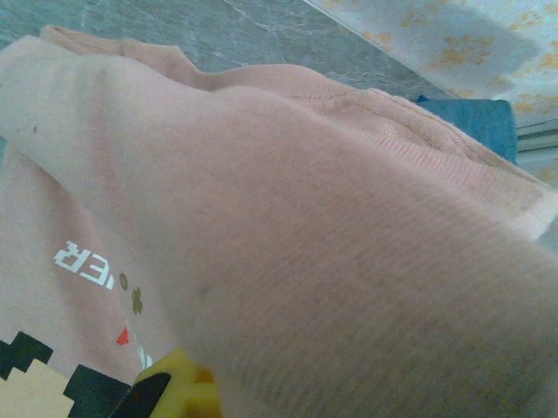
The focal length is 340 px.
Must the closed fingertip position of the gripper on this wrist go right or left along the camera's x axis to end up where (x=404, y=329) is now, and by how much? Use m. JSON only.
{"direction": "right", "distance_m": 0.020}

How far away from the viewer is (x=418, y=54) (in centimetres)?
36.3

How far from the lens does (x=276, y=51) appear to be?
28.3 cm

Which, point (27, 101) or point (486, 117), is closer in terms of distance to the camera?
point (27, 101)

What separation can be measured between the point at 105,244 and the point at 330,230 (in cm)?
14.1

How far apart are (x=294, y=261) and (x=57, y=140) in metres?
0.12

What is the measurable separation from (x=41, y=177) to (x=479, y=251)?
0.20m

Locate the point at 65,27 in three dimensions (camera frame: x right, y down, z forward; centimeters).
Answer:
(-13.5, -11.1, 21.0)

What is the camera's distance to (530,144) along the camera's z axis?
1.536 feet

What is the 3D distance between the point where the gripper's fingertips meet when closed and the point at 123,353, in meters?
0.11

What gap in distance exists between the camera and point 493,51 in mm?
342

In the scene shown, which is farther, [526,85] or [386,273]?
[526,85]

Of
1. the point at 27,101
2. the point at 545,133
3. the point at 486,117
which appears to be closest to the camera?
the point at 27,101

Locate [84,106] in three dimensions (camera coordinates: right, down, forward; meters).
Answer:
(-0.079, -0.040, 0.134)

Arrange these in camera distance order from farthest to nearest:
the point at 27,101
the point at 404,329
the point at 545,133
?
1. the point at 545,133
2. the point at 27,101
3. the point at 404,329

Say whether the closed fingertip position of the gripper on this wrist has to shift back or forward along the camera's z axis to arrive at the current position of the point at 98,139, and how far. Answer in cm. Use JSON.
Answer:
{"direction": "forward", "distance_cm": 3.4}

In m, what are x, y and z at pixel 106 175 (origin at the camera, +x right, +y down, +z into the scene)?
(-0.064, -0.011, 0.123)

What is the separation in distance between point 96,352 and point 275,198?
140 mm

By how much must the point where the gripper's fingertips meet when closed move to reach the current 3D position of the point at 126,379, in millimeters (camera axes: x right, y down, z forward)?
(-74, 47, 66)

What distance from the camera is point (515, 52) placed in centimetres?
33.8

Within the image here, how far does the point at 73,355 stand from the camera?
0.527 feet

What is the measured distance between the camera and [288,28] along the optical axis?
0.29 metres

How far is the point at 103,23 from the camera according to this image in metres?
0.22

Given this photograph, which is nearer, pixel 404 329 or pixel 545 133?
pixel 404 329

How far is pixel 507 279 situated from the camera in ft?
0.20

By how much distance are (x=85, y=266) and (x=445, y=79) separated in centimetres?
40.9
